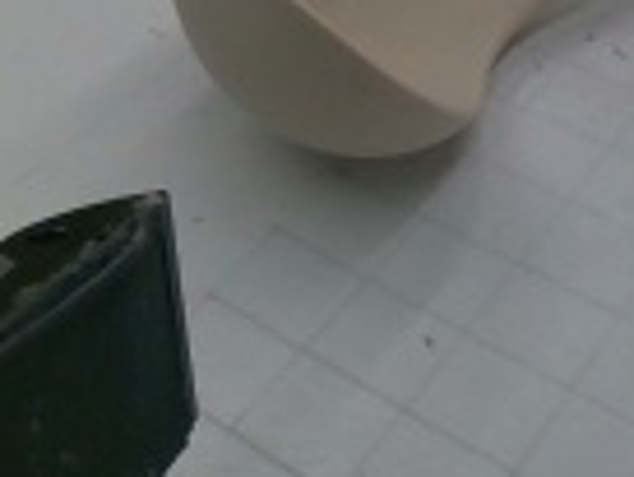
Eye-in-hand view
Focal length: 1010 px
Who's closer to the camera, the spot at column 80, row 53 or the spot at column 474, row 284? the spot at column 474, row 284
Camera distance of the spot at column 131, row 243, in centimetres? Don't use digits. nine centimetres
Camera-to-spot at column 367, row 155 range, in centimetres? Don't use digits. twenty centimetres
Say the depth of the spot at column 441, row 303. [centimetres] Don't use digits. nineteen centimetres
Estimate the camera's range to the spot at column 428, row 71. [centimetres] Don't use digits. twenty-two centimetres
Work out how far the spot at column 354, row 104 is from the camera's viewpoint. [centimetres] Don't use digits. twenty centimetres
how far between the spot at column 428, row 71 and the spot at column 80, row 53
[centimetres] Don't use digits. nine centimetres
